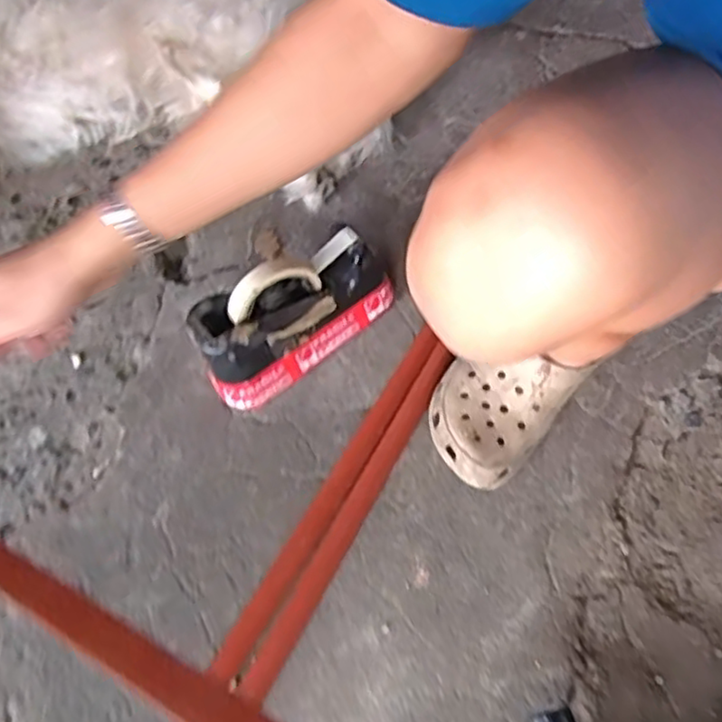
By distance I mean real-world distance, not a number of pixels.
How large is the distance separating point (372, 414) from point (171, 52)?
0.50m

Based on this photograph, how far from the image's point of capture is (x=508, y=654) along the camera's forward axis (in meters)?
0.60

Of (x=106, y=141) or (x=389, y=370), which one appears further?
(x=106, y=141)

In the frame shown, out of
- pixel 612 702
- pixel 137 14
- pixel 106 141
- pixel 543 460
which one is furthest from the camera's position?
pixel 106 141

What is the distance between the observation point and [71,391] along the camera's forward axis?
0.74m

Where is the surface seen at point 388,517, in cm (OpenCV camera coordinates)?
(2.7, 14.2, 65.3)

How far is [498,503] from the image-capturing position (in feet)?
2.12

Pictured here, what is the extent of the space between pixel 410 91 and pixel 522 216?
0.20 m

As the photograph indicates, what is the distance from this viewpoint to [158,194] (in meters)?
0.42

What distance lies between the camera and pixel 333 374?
2.367 ft

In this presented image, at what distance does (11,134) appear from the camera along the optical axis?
0.85m

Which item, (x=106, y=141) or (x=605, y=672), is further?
(x=106, y=141)

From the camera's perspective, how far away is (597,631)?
599 millimetres

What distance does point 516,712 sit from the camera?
0.58m

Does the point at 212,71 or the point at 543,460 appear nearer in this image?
the point at 543,460

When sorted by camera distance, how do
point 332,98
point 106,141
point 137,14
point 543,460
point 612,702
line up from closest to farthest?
point 332,98
point 612,702
point 543,460
point 137,14
point 106,141

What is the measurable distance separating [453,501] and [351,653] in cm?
15.5

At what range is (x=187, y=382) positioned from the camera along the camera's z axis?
0.73 meters

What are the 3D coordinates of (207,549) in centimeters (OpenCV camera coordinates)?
(-14.0, 16.9, 65.8)

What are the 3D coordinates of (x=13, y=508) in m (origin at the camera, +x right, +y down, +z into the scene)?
(-0.338, 0.138, 0.698)

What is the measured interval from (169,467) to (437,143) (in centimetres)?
49.3

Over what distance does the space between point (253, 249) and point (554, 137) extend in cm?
59.8

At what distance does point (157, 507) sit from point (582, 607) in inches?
15.75
